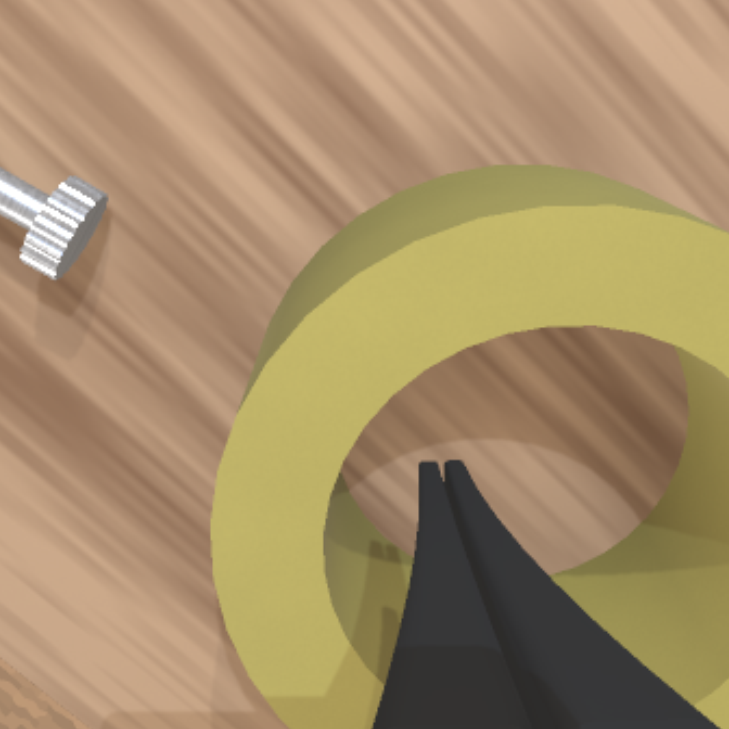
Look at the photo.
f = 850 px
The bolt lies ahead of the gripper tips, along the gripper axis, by 3.7 centimeters.
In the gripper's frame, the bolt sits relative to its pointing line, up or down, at 3.4 centimeters up.
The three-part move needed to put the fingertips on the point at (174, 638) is 5.4 centimeters to the left, 6.9 centimeters down and 5.6 centimeters forward.
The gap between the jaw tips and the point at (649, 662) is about 6.5 centimeters.
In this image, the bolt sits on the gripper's left.
